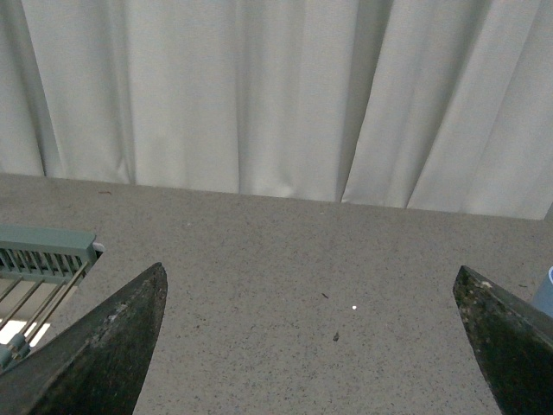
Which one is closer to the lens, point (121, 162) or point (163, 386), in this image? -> point (163, 386)
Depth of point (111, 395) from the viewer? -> 2.9 inches
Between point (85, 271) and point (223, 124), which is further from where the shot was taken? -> point (223, 124)
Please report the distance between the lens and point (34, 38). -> 21.0 inches
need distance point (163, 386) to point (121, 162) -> 18.5 inches
